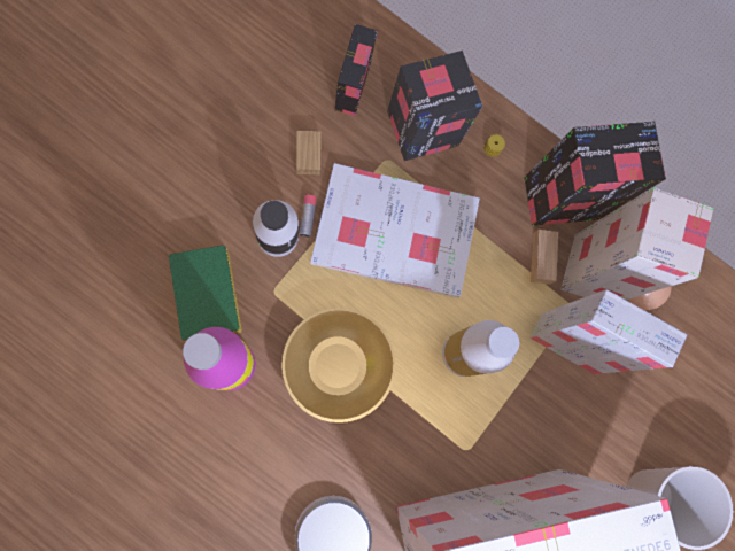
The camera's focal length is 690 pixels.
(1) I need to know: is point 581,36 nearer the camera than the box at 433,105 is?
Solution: no
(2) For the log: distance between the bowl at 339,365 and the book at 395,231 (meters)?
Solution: ~0.176 m
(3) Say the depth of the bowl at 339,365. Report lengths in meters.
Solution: ~0.816 m
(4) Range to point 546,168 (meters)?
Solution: ~0.809 m
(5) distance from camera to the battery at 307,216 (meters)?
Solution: ~0.836 m
